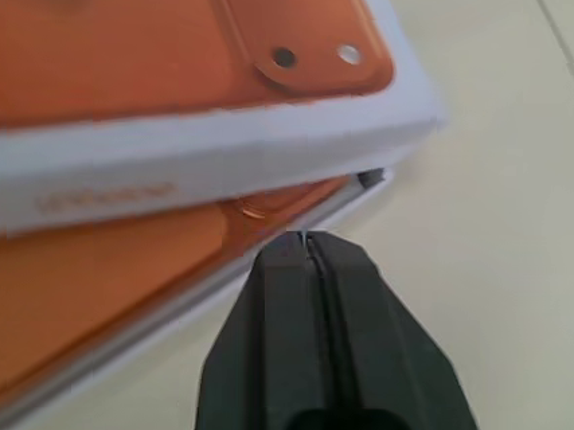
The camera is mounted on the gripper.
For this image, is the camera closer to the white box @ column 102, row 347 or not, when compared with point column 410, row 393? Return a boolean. false
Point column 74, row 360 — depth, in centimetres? approximately 12.4 centimetres
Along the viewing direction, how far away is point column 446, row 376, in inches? approximately 2.6 inches
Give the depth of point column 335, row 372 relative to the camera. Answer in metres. approximately 0.064 metres
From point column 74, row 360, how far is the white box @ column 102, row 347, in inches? approximately 0.3 inches
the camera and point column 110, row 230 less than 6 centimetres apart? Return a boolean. false
